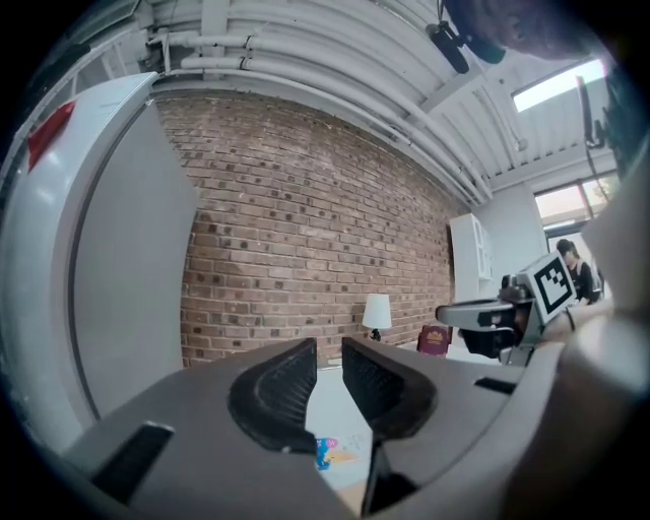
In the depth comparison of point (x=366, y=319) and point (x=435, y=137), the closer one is point (x=366, y=319).
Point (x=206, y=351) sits 54 centimeters from the camera.
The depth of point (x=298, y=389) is 8 centimeters.
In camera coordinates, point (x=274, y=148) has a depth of 78 centimeters.
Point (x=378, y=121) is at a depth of 97 centimeters.
